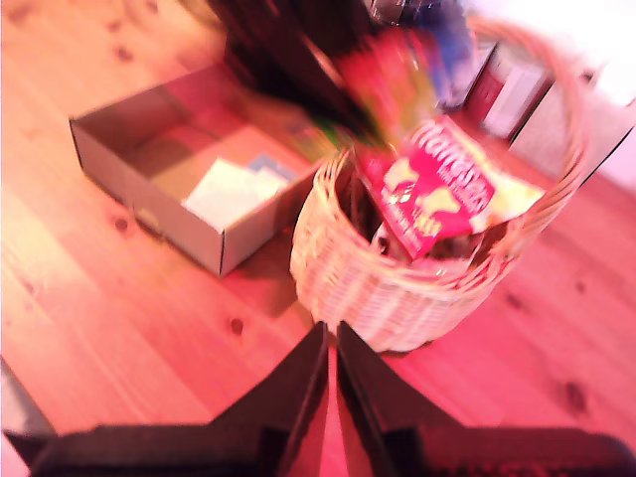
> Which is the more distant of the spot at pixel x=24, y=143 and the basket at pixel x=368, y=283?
The spot at pixel x=24, y=143
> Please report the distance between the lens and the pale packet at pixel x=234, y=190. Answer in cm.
50.1 cm
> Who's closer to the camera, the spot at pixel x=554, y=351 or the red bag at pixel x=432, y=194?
The red bag at pixel x=432, y=194
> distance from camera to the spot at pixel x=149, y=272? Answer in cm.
41.5 cm
